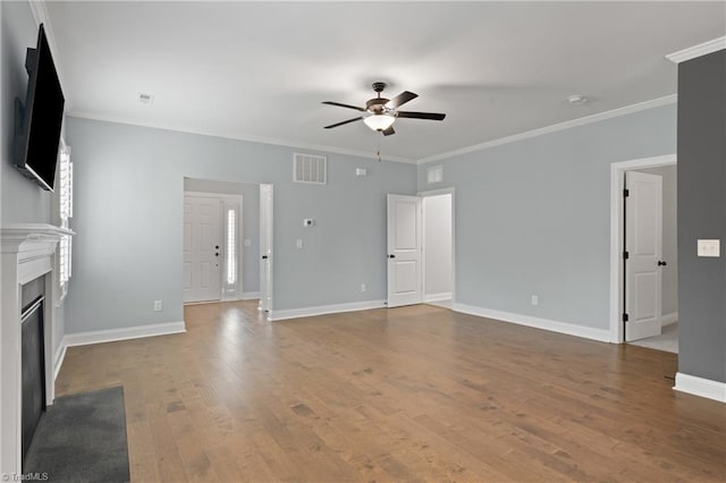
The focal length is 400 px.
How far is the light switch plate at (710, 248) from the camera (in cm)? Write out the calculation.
Endpoints: (696, 248), (720, 248)
True size ≈ 18.6 cm
Size in pixels = 720 - 696 = 24 px
Distance = focal length · true size / size in pixels = 400 · 18.6 / 24 = 310.0 cm
